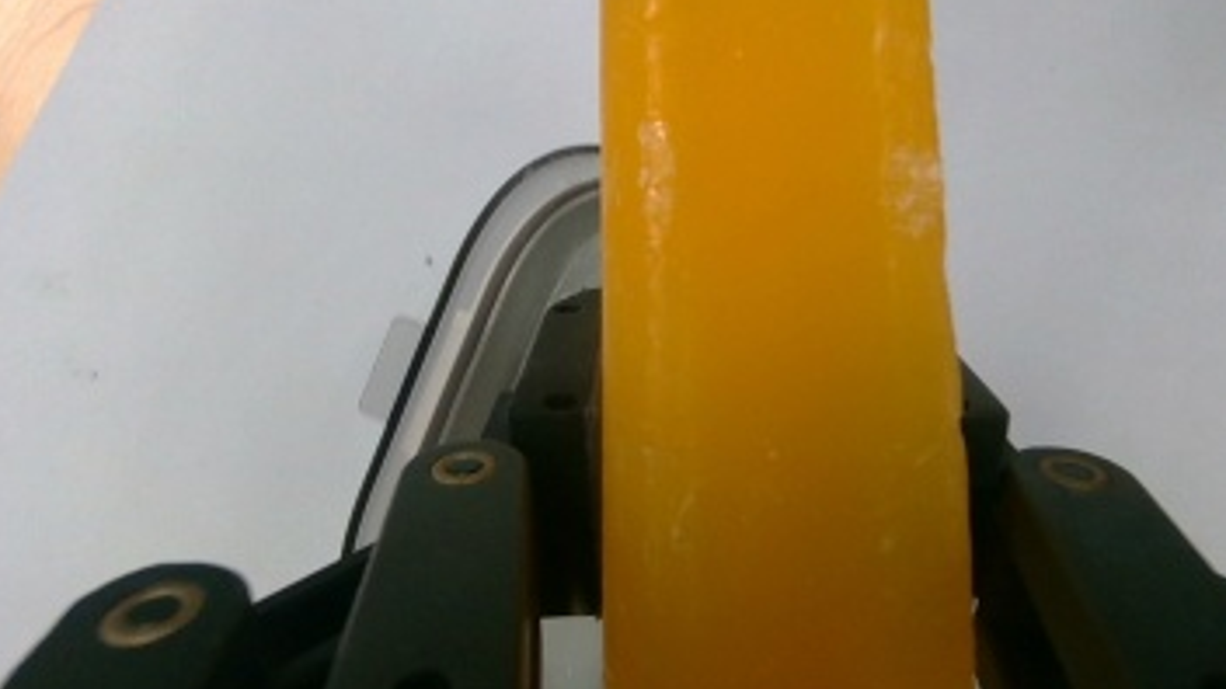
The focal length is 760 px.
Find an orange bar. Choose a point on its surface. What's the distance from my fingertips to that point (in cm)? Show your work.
Where the fingertips would meet: at (709, 340), depth ≈ 10.8 cm
Orange bar: at (792, 596), depth ≈ 7.0 cm
Forward = object depth − fingertip depth = 7.0 − 10.8 = -3.8 cm
Right of the fingertips ≈ 0.6 cm
Down from the fingertips ≈ 2.6 cm
Total distance = √(forward² + right² + down²) = √((-3.8)² + 0.6² + 2.6²) = 4.6 cm
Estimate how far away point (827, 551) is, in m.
0.071
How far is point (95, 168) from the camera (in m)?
0.227
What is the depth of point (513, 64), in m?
0.227
